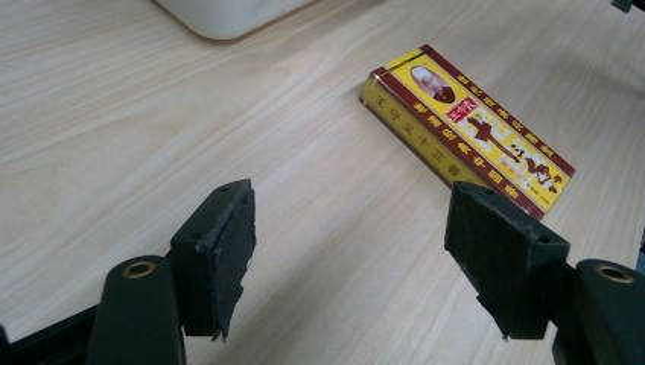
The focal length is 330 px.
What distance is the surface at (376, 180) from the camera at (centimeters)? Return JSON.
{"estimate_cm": 18.3}
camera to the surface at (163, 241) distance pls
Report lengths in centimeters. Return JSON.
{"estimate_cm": 14.1}
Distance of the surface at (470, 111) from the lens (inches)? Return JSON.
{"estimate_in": 7.6}
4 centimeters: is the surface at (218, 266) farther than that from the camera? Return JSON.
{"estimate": true}
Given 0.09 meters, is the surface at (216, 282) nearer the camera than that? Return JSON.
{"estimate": true}
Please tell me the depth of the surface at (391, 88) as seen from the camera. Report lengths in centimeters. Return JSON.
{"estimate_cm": 18.8}
